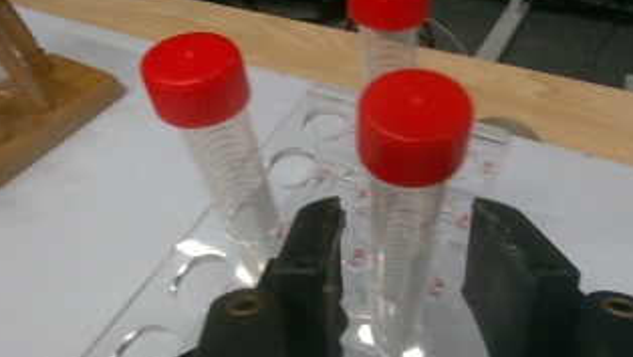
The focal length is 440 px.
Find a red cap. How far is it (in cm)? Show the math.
Location: (192, 67)
Edge pixels: (148, 92), (242, 68)
Span in pixels = sqrt((242 - 148)^2 + (92 - 68)^2) = 97 px
Actual span: about 1.9 cm
Distance from the camera = focal length * actual span / span in pixels = 440 * 1.9 / 97 = 8.6 cm
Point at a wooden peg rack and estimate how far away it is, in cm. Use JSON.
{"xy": [11, 122], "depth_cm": 25.8}
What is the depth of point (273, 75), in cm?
30.2
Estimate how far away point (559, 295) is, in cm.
7.1
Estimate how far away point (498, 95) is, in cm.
30.8
